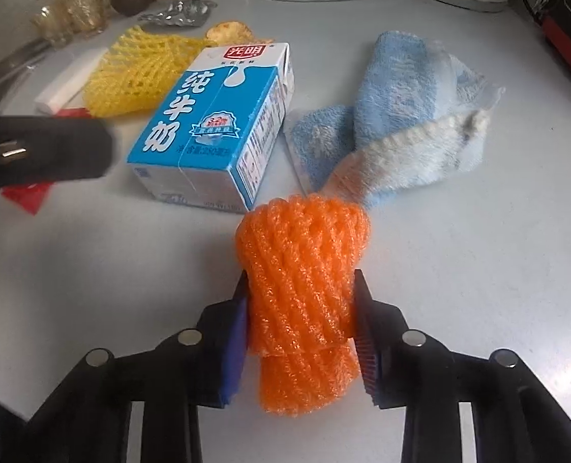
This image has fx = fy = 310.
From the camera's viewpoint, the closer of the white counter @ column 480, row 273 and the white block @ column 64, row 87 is the white counter.
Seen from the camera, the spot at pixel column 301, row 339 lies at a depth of 10cm.
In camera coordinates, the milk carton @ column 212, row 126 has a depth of 14cm.
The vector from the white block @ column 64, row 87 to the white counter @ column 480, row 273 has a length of 41cm.
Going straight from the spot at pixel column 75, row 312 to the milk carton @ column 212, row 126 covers 14cm.
